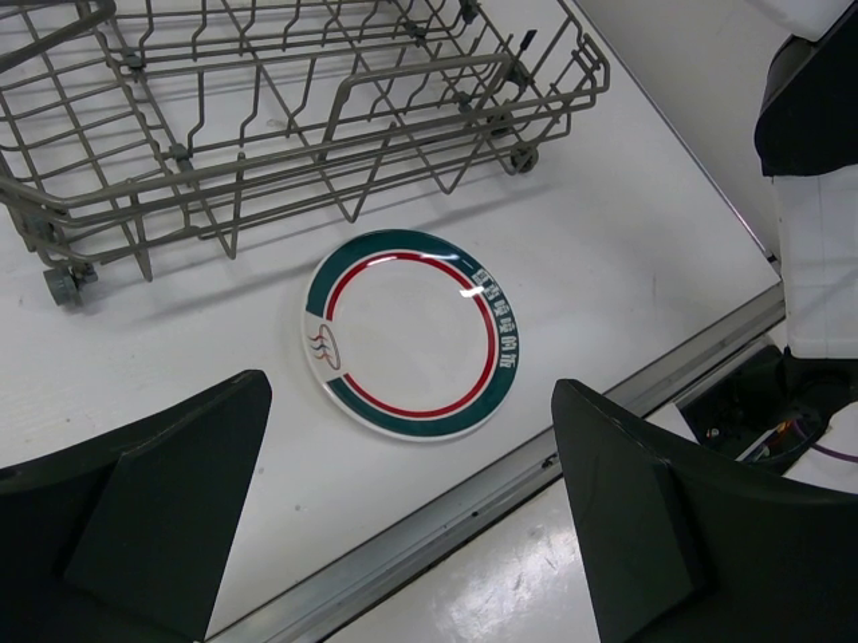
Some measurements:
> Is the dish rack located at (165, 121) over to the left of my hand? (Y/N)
Y
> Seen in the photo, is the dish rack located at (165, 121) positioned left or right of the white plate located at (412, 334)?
Left
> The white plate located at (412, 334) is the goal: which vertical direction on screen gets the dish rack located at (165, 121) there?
Down
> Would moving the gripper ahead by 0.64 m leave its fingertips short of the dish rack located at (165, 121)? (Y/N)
N
